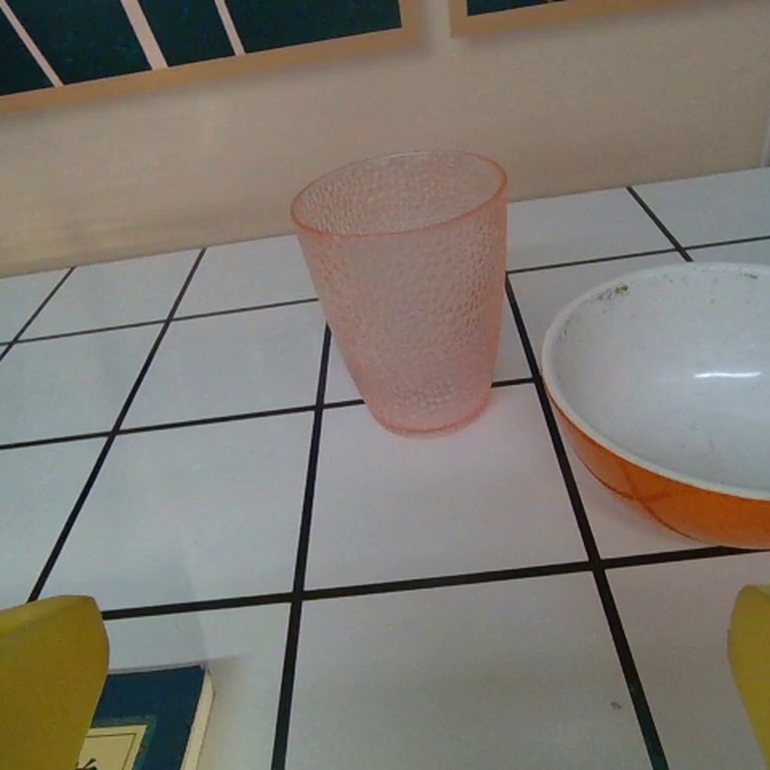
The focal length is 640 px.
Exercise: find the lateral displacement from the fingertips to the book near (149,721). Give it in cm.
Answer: Left: 7.1 cm
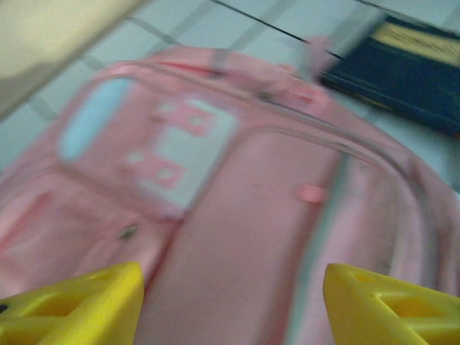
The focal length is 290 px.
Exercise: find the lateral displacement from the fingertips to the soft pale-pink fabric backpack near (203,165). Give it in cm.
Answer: Left: 2.5 cm
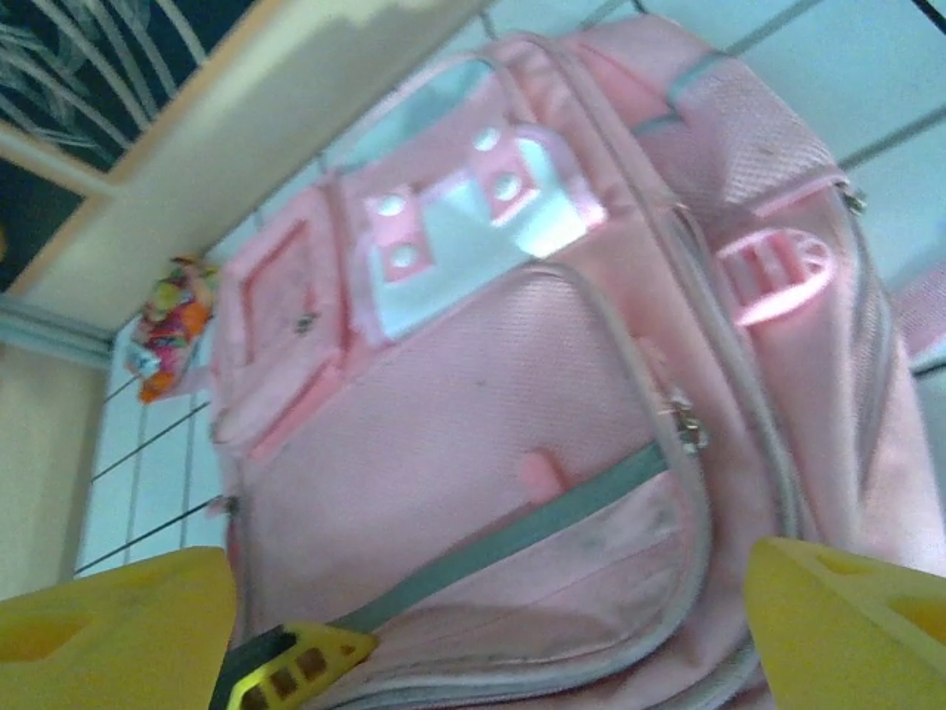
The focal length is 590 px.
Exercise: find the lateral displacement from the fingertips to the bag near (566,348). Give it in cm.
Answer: Right: 3.1 cm
